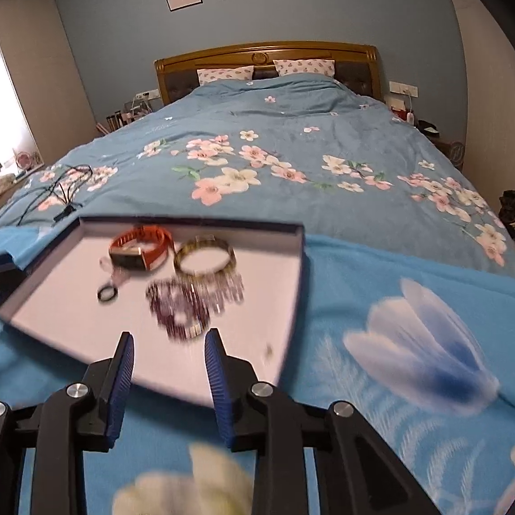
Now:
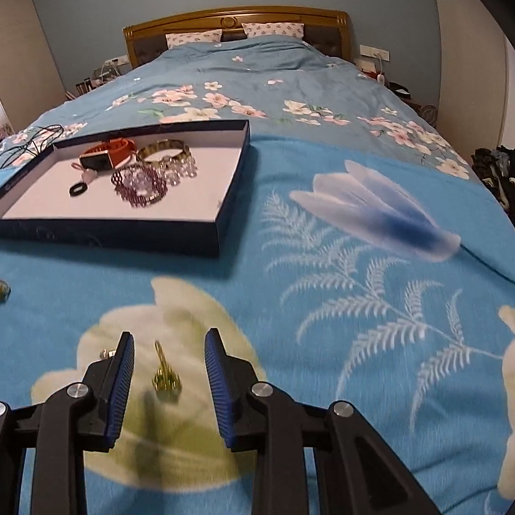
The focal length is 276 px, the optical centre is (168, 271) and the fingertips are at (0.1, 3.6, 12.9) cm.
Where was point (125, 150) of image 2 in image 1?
[161, 247]
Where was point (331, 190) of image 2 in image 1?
[386, 330]
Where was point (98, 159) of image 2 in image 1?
[130, 258]
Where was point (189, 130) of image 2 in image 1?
[235, 227]
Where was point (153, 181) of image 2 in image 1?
[194, 303]
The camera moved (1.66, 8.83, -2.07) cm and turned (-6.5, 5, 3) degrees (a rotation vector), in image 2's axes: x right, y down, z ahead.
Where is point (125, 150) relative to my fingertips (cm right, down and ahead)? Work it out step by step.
Same point in image 1: (161, 247)
Lens distortion: too large to triangulate
Depth ≈ 30.6 cm
Right of the camera ≈ -5.1 cm
Down from the camera ≈ -14.6 cm
From the fingertips = (right, down, depth) − fingertips = (-5.1, -14.6, 30.6) − (0.1, 3.6, 12.9) = (-5.2, -18.2, 17.7) cm
Between the fingers? no
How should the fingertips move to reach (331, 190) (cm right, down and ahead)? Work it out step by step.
Same point in image 1: (386, 330)
Lens distortion: too large to triangulate
Depth ≈ 20.2 cm
Right of the camera ≈ 14.3 cm
Down from the camera ≈ -7.1 cm
From the fingertips = (right, down, depth) − fingertips = (14.3, -7.1, 20.2) − (0.1, 3.6, 12.9) = (14.2, -10.7, 7.3) cm
Between the fingers? no
